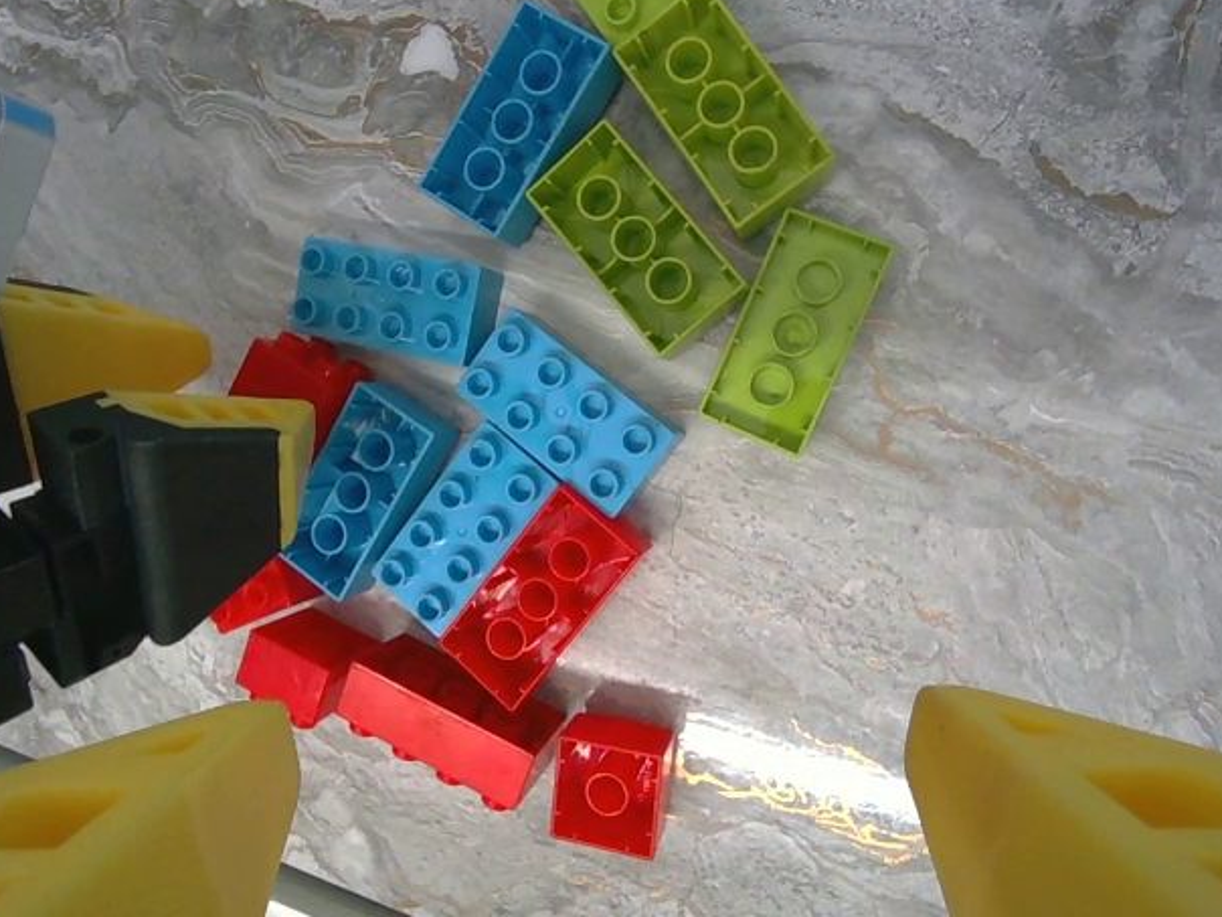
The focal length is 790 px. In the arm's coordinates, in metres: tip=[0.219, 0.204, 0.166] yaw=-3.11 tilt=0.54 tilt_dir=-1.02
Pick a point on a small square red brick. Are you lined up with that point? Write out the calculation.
Small square red brick: pixel (609, 786)
Going straight down, the gripper lands at: (742, 558)
Offset right in the picture ~ -0.038 m
Offset up in the picture ~ -0.065 m
Picture right, in the arm's axes = (cos(yaw), sin(yaw)) = (cos(-3.11), sin(-3.11)) = (-1.000, -0.032)
Picture up, in the arm's axes = (-sin(yaw), cos(yaw)) = (0.032, -1.000)
Move = offset right * picture right + offset up * picture up = -0.038 * (-1.000, -0.032) + (-0.065) * (0.032, -1.000) = (0.036, 0.066) m
New position = tip + move = (0.219, 0.204) + (0.036, 0.066) = (0.255, 0.270) m
Distance to move = sqrt(0.036**2 + 0.066**2) = 0.075 m
Lined up (within 0.02 m)? 0.075 >= 0.02, so no
